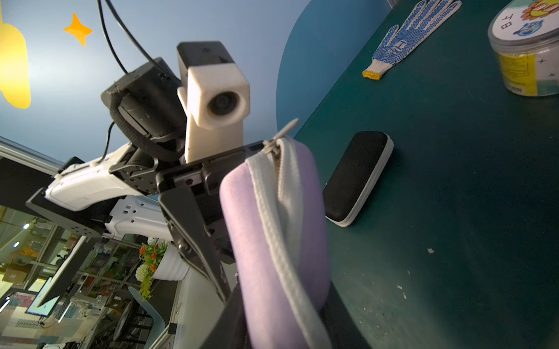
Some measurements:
the black sleeve breadth: 7.7 cm
the black sleeve maximum length: 17.6 cm
